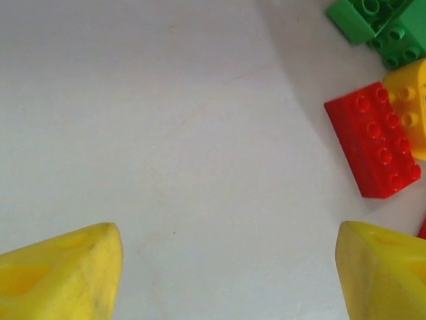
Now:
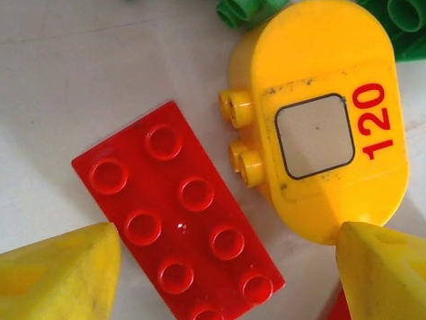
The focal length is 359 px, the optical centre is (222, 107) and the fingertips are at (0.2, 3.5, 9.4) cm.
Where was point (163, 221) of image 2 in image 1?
[380, 129]
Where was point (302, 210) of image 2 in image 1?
out of view
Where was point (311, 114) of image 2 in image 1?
out of view
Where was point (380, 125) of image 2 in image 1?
out of view
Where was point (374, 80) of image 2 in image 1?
out of view
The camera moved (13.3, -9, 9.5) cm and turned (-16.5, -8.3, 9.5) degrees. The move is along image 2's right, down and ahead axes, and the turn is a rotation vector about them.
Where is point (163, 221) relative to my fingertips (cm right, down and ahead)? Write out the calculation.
Match in image 1: (380, 129)
Lens distortion: small
With the camera's turn undone = (380, 129) rotated by (16.5, 8.3, -9.5) degrees = (447, -13)
Shift in x = 447 − 163 = 284 px
Pixels from centre = 447 − 222 = 225 px
Depth = (focal length × move right − pixels from centre × move ahead) / shift = (359 × 13.3 − 225 × 9.5) / 284 = (4774.7 − 2137.5) / 284 = 2637.2 / 284 = 9.3 cm
Right of the camera = (x − centre x) × depth / focal length = (163 − 222) × 9.3 / 359 = -1.5 cm
Down from the camera = (y − centre y) × depth / focal length = (221 − 107) × 9.3 / 359 = 3.0 cm
From the fingertips = (right, down, depth) − fingertips = (-1.5, 3.0, 9.3) − (0.2, 3.5, 9.4) = (-1.7, -0.5, -0.1) cm
Between the fingers? yes
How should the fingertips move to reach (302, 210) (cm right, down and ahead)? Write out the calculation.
Match in image 1: out of view, so can't triangulate
Estimated depth ≈ 9.3 cm
Right of the camera = (x − centre x) × depth / focal length = (302 − 222) × 9.3 / 359 = 2.1 cm
Down from the camera = (y − centre y) × depth / focal length = (210 − 107) × 9.3 / 359 = 2.7 cm
From the fingertips = (right, down, depth) − fingertips = (2.1, 2.7, 9.3) − (0.2, 3.5, 9.4) = (1.9, -0.8, -0.1) cm
Between the fingers? yes
